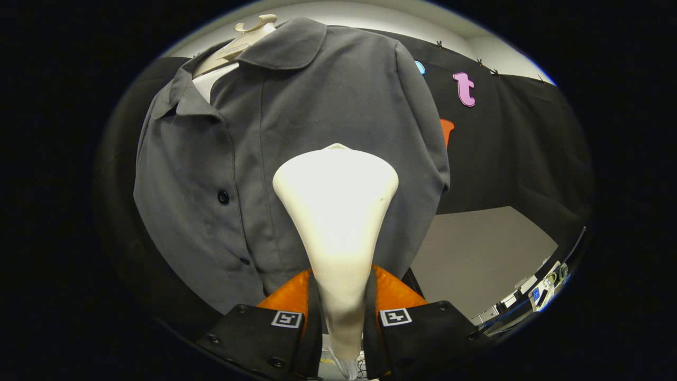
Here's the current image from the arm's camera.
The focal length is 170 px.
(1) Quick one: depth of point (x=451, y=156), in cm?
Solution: Roughly 90.6 cm
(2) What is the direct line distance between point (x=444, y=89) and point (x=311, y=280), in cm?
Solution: Roughly 118.5 cm
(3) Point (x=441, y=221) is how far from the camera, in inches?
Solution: Roughly 16.6 in
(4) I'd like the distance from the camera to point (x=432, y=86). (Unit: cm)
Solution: Roughly 69.5 cm
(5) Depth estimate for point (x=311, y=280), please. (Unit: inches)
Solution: Roughly 4.5 in
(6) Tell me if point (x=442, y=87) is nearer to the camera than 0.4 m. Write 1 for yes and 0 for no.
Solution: 0
